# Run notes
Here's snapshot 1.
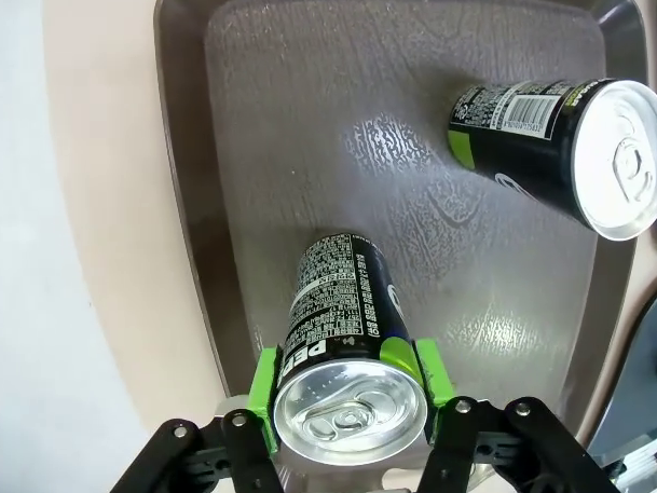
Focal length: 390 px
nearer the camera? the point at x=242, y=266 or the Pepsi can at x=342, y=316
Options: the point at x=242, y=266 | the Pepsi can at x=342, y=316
the Pepsi can at x=342, y=316

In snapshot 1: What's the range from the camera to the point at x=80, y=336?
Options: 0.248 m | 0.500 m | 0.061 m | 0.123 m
0.248 m

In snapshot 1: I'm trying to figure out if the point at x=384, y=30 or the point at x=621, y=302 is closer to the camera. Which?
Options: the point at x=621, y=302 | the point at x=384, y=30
the point at x=384, y=30

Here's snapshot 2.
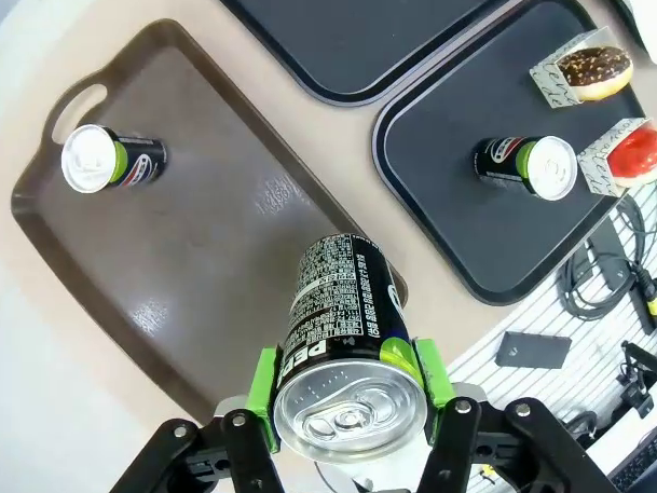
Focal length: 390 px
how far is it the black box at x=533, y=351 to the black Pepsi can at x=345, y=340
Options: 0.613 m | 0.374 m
0.613 m

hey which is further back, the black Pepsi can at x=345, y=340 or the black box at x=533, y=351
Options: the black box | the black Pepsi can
the black box

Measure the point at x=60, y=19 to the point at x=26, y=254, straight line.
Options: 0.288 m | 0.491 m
0.288 m

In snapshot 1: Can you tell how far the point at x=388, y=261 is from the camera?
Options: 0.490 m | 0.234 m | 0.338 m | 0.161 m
0.234 m

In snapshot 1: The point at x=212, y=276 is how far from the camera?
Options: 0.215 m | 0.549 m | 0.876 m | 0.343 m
0.215 m

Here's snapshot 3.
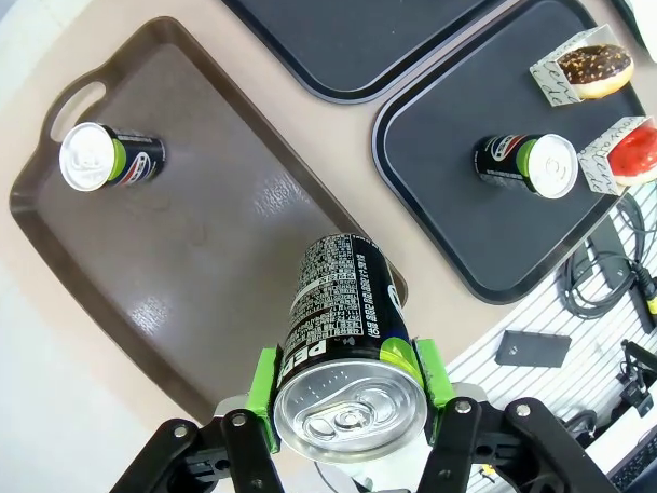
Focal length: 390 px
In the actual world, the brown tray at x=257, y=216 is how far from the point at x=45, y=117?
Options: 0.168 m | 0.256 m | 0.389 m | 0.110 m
0.256 m

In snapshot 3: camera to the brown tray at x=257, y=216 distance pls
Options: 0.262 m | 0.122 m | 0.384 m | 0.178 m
0.384 m

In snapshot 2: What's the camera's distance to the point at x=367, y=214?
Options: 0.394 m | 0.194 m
0.394 m

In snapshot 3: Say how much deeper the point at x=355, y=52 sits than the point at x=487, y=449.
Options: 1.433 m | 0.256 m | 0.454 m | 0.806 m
0.256 m

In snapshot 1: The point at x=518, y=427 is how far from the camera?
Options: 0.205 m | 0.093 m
0.093 m

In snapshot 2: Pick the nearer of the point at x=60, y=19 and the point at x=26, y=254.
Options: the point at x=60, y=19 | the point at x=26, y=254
the point at x=60, y=19

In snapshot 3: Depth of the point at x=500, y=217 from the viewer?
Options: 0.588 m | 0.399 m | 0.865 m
0.399 m

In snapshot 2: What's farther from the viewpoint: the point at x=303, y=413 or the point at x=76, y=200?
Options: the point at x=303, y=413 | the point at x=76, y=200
the point at x=76, y=200

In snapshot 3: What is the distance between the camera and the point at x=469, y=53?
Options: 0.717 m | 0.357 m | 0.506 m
0.357 m

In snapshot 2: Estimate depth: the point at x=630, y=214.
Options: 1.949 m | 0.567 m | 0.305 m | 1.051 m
0.567 m

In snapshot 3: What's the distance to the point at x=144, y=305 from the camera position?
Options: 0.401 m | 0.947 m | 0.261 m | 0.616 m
0.401 m

